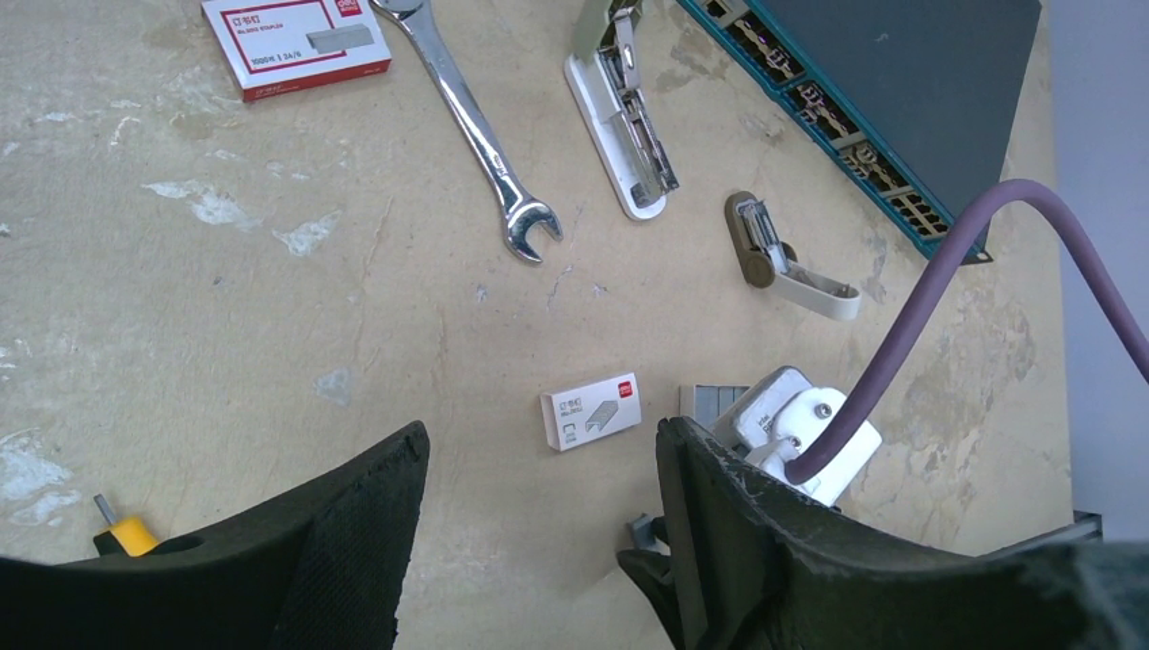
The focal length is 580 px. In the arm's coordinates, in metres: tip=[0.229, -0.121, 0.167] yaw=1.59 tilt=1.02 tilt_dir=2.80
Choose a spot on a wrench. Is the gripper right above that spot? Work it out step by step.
Wrench: at (449, 81)
Going straight down, the gripper lands at: (406, 408)
Error right in the picture ≈ 0.014 m
Error up in the picture ≈ 0.167 m
Picture right, in the arm's axes = (cos(yaw), sin(yaw)) = (cos(1.59), sin(1.59)) = (-0.019, 1.000)
Picture up, in the arm's axes = (-sin(yaw), cos(yaw)) = (-1.000, -0.019)
Move = error right * picture right + error up * picture up = 0.014 * (-0.019, 1.000) + 0.167 * (-1.000, -0.019) = (-0.167, 0.011) m
Target = tip + move = (0.229, -0.121) + (-0.167, 0.011) = (0.062, -0.110) m
Distance to move = sqrt((-0.167)^2 + 0.011^2) = 0.167 m
Lined up (within 0.02 m)? 0.167 >= 0.02, so no
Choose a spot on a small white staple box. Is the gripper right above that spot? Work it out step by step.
Small white staple box: at (596, 409)
Going straight down, the gripper lands at: (406, 408)
Error right in the picture ≈ 0.100 m
Error up in the picture ≈ -0.001 m
Picture right, in the arm's axes = (cos(yaw), sin(yaw)) = (cos(1.59), sin(1.59)) = (-0.019, 1.000)
Picture up, in the arm's axes = (-sin(yaw), cos(yaw)) = (-1.000, -0.019)
Move = error right * picture right + error up * picture up = 0.100 * (-0.019, 1.000) + (-0.001) * (-1.000, -0.019) = (-0.001, 0.100) m
Target = tip + move = (0.229, -0.121) + (-0.001, 0.100) = (0.228, -0.021) m
Distance to move = sqrt((-0.001)^2 + 0.100^2) = 0.100 m
Lined up (within 0.02 m)? 0.100 >= 0.02, so no
